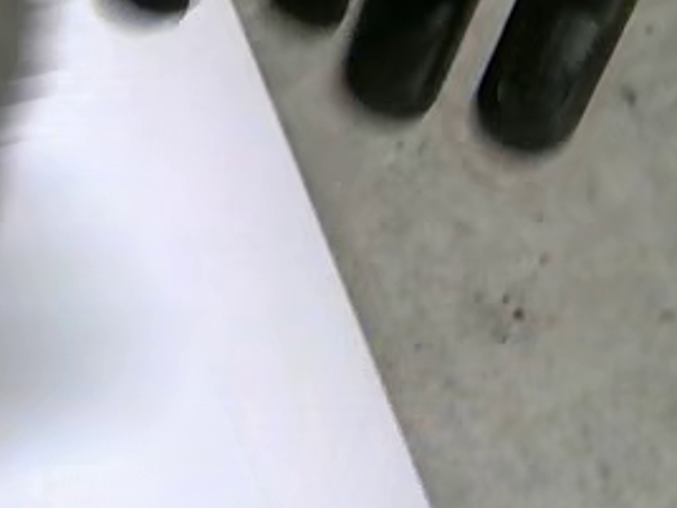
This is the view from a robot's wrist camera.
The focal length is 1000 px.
**Question:** Is pixel column 160, row 334 or pixel column 541, row 289 the nearer one?
**Answer:** Pixel column 160, row 334.

**Question:** camera to pixel column 658, row 329 distance pls
No need to be exact.
**Answer:** About 49cm.

**Question:** Compute the depth of pixel column 162, row 294 in camera coordinates. No need to be exact.
**Answer:** About 37cm.

